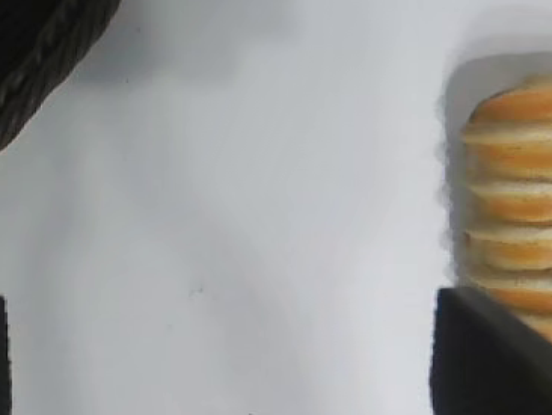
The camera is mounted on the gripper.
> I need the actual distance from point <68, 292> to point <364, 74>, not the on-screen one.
0.166 metres
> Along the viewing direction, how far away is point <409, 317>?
0.340 metres
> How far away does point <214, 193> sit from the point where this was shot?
0.342 metres
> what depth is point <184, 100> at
0.339 metres
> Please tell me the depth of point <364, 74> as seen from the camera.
0.329 metres
